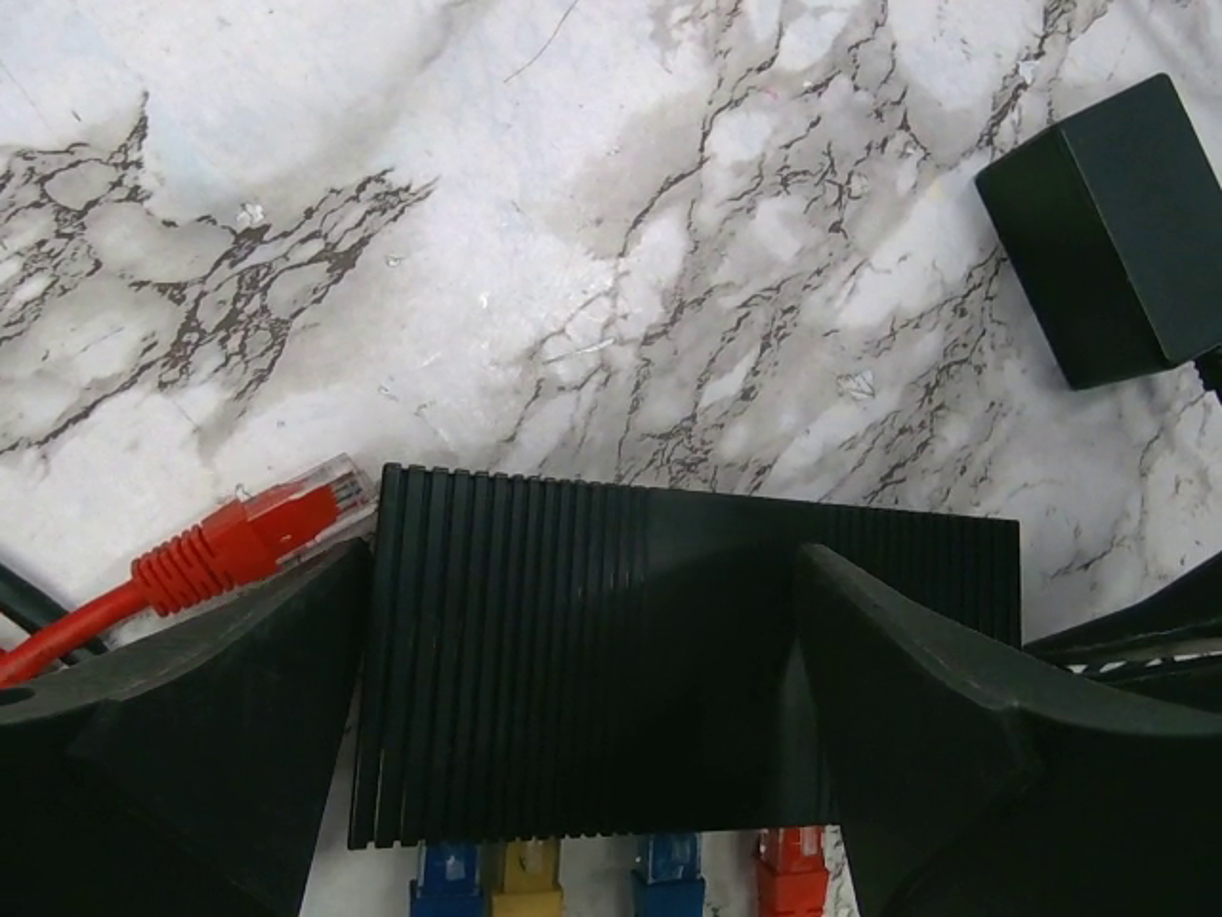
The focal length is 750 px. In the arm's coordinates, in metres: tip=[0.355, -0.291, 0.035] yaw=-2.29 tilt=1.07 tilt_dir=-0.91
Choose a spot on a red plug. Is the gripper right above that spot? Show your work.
Red plug: pixel (249, 539)
Going straight down, the gripper lands at: (583, 562)
Gap right in the picture ≈ -0.061 m
Gap up in the picture ≈ 0.004 m
Picture right, in the arm's axes = (cos(yaw), sin(yaw)) = (cos(-2.29), sin(-2.29)) = (-0.659, -0.752)
Picture up, in the arm's axes = (-sin(yaw), cos(yaw)) = (0.752, -0.659)
Move = gap right × picture right + gap up × picture up = -0.061 × (-0.659, -0.752) + 0.004 × (0.752, -0.659) = (0.043, 0.043) m
New position = tip + move = (0.355, -0.291) + (0.043, 0.043) = (0.398, -0.248) m
Distance to move = √(0.043² + 0.043²) = 0.061 m
Lined up (within 0.02 m)? 0.061 ≥ 0.02, so no
